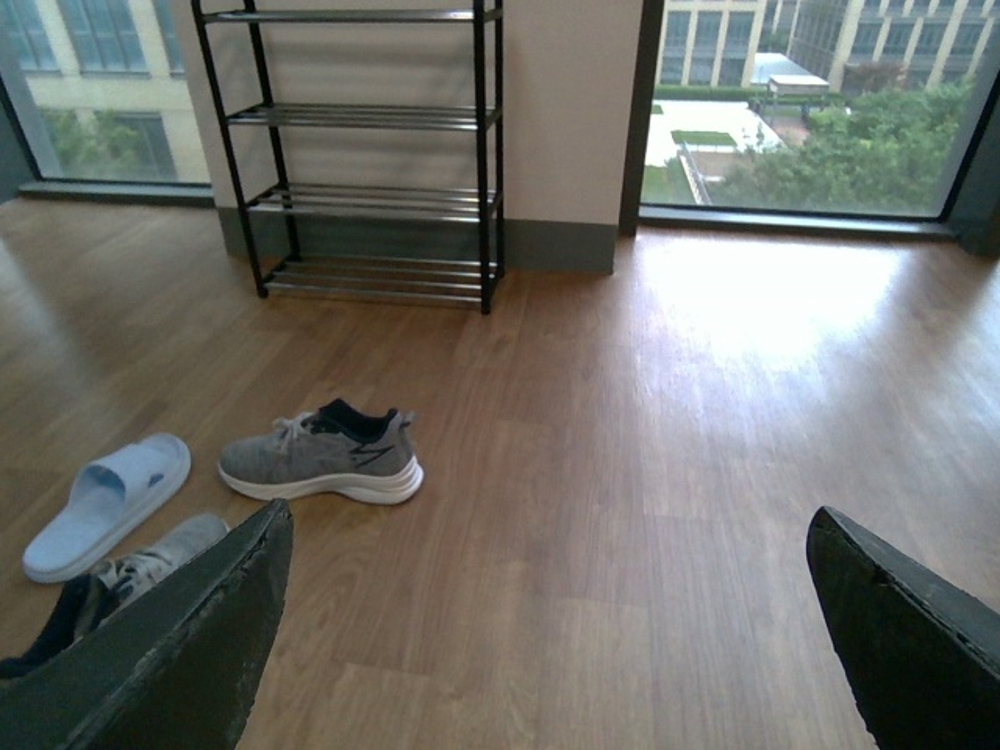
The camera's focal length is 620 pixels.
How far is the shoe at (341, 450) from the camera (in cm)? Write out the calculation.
Real size ≈ 25.5 cm
Edges: (227, 446), (413, 453)
Size in the image = √((413 − 227)² + (453 − 446)²) = 186 px
Distance from the camera = focal length × real size / size in the image = 620 × 25.5 / 186 = 85.0 cm
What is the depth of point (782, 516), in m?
0.803
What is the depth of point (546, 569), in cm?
73.0
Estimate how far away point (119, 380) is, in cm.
103.9
